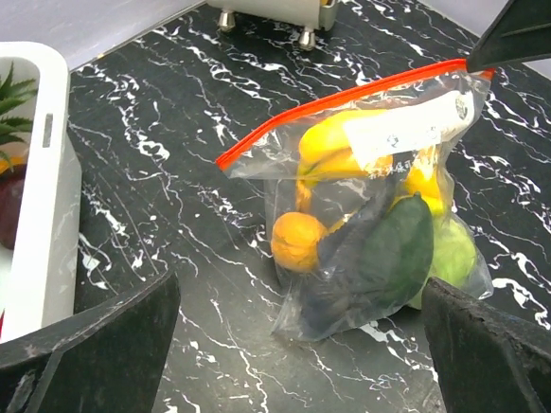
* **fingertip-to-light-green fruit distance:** 262 millimetres
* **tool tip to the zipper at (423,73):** 287 millimetres
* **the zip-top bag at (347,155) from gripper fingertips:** 197 millimetres
